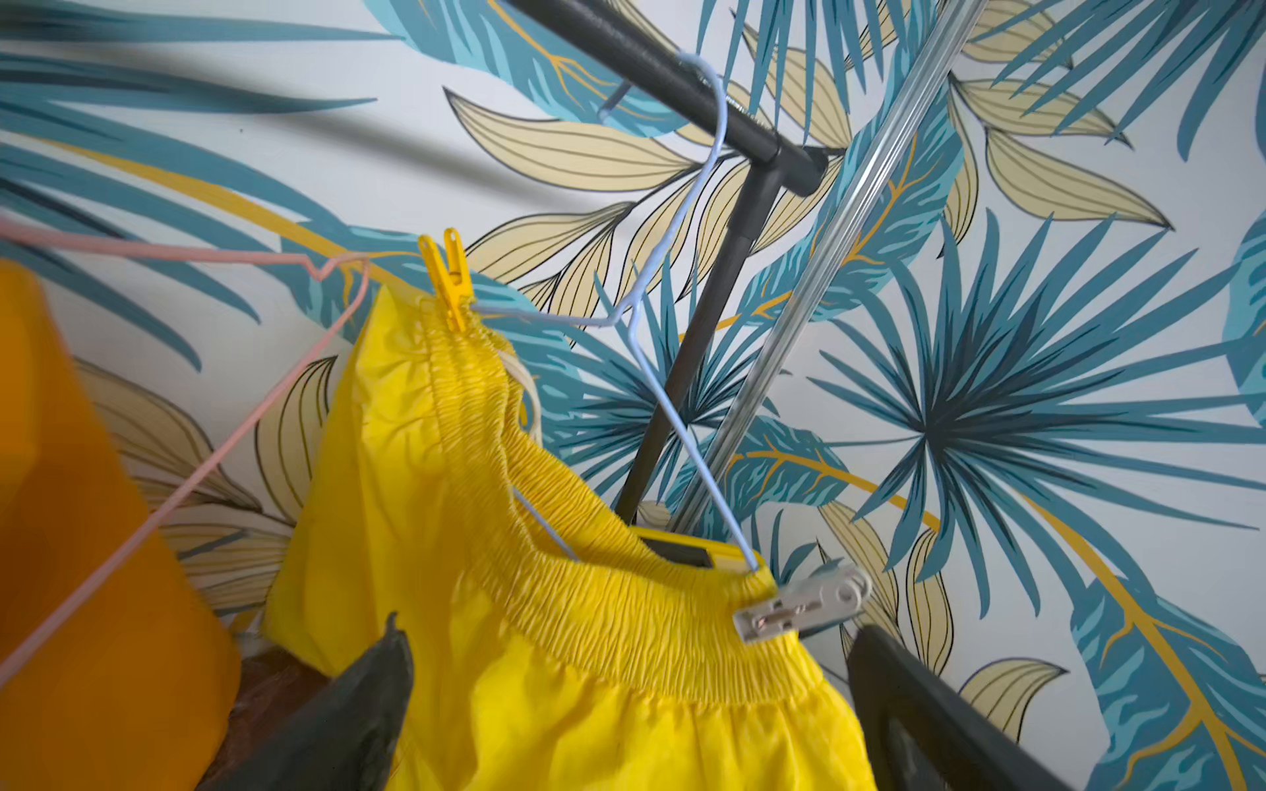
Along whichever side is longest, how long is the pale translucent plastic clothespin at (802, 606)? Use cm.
I'd guess 5.8 centimetres.
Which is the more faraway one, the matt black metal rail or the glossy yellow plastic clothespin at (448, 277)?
That's the glossy yellow plastic clothespin.
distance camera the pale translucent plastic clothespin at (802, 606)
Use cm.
17.7 centimetres, roughly.
